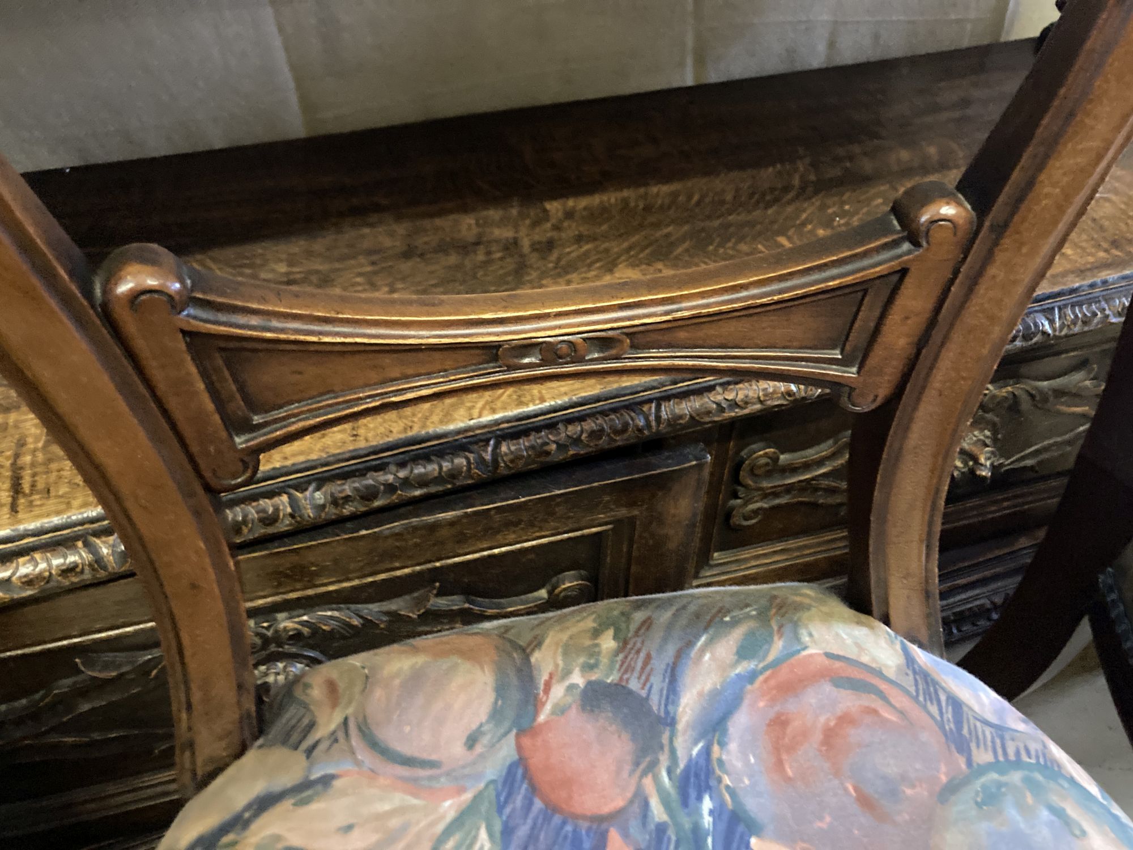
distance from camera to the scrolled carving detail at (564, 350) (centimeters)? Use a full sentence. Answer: In this image, the depth of the scrolled carving detail at (564, 350) is roughly 49.0 centimeters.
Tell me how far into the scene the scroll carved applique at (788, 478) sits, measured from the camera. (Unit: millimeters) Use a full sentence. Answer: The distance from the camera to the scroll carved applique at (788, 478) is 804 millimeters.
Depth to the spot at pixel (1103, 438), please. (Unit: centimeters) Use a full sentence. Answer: The distance from the camera to the spot at pixel (1103, 438) is 76.8 centimeters.
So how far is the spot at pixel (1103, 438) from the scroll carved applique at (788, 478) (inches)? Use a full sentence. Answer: The vector from the spot at pixel (1103, 438) to the scroll carved applique at (788, 478) has a length of 7.8 inches.
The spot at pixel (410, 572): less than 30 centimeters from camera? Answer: no
